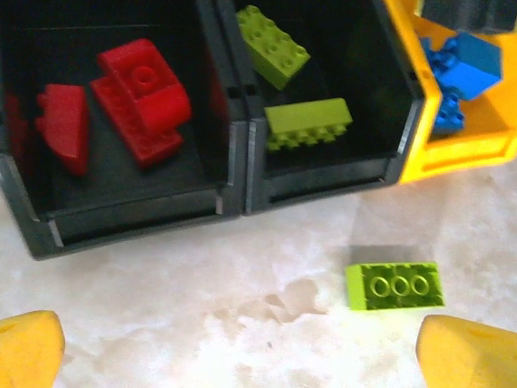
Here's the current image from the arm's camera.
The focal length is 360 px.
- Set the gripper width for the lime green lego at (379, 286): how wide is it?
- 3.0cm.
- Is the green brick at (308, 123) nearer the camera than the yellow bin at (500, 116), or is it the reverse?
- The green brick.
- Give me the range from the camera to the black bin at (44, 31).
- 25.4cm.
